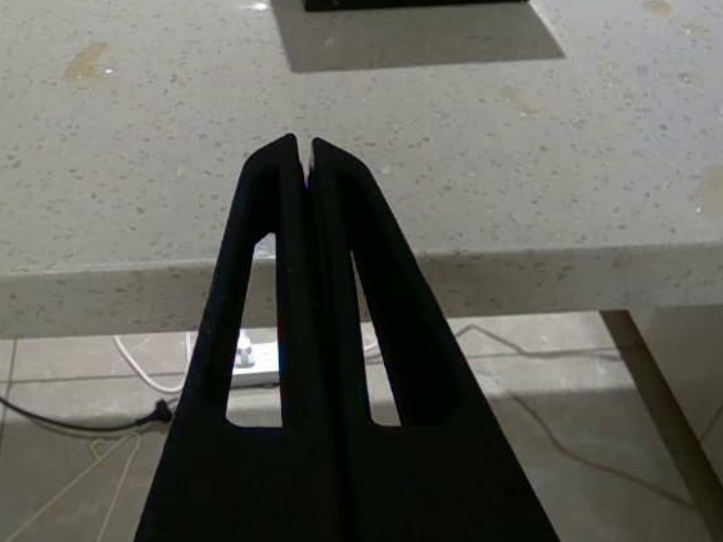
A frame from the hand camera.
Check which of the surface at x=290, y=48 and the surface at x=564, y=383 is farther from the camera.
surface at x=564, y=383

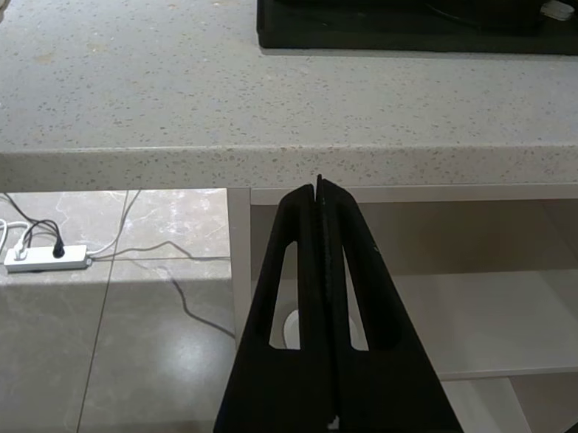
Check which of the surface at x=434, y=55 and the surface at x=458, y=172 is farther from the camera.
surface at x=434, y=55

